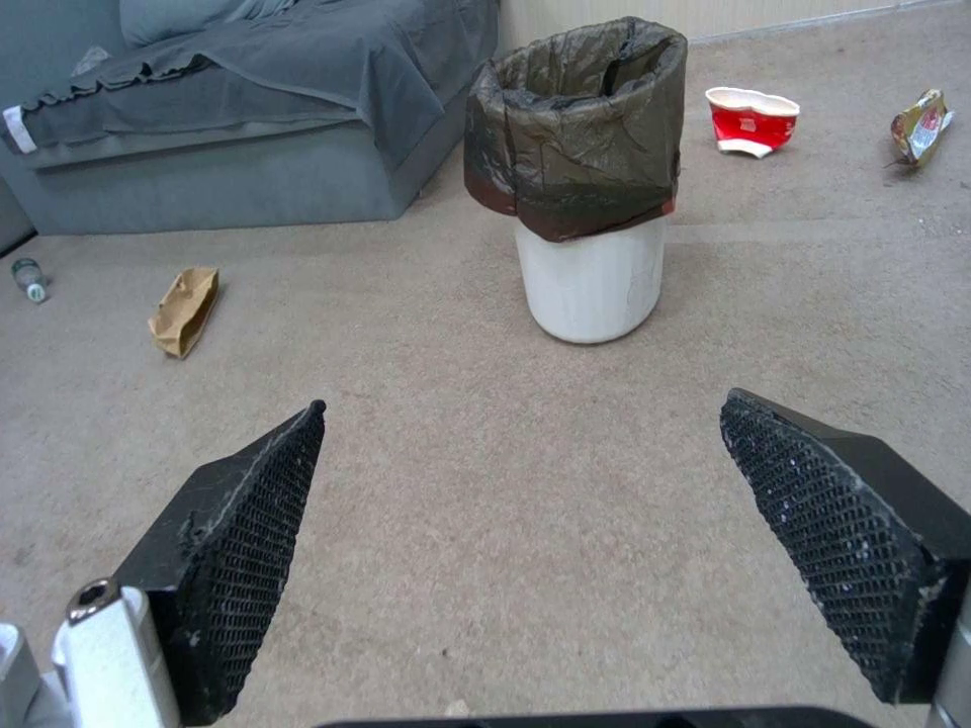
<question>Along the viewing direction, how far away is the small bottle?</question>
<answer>1304 mm</answer>
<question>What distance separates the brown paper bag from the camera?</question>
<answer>1002 mm</answer>
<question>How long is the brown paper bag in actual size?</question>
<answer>191 mm</answer>
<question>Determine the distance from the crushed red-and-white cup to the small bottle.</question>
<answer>1781 mm</answer>
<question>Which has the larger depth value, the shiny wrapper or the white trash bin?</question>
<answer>the shiny wrapper</answer>
